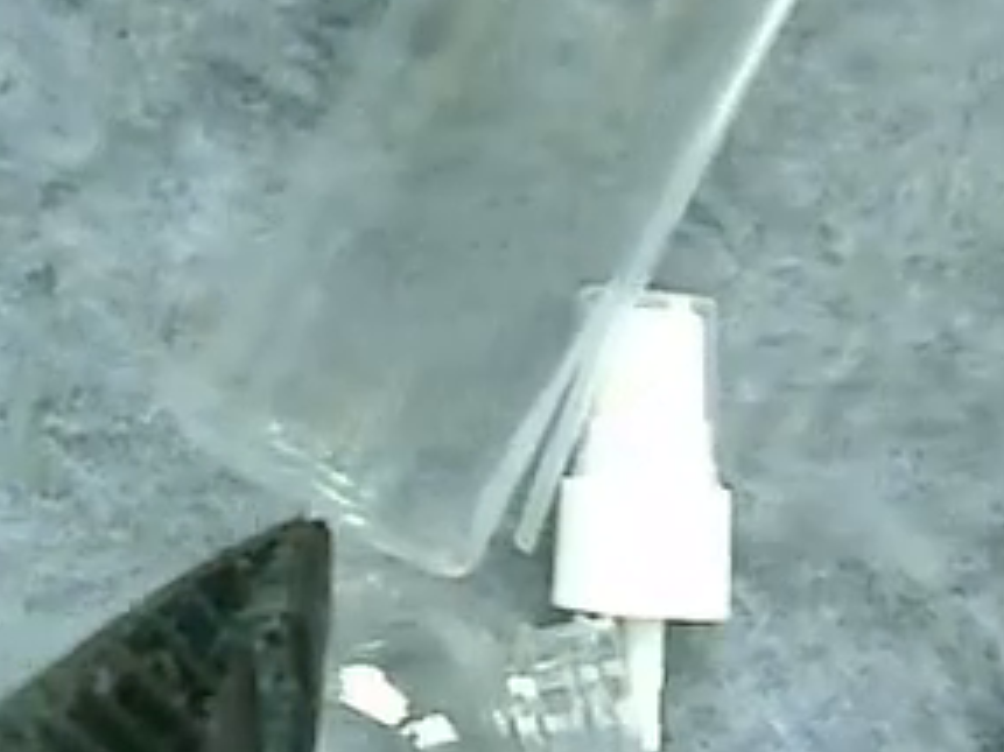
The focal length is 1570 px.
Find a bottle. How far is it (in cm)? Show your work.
Location: (519, 134)
Edges: (383, 27), (684, 205)
Size in the image = sqrt((684 - 383)^2 + (205 - 27)^2) = 350 px
Real size: about 4.9 cm
Depth = focal length * real size / size in the image = 1570 * 4.9 / 350 = 22.0 cm
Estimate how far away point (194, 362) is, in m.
0.218
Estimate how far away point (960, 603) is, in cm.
21.2
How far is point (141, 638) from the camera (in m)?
0.109
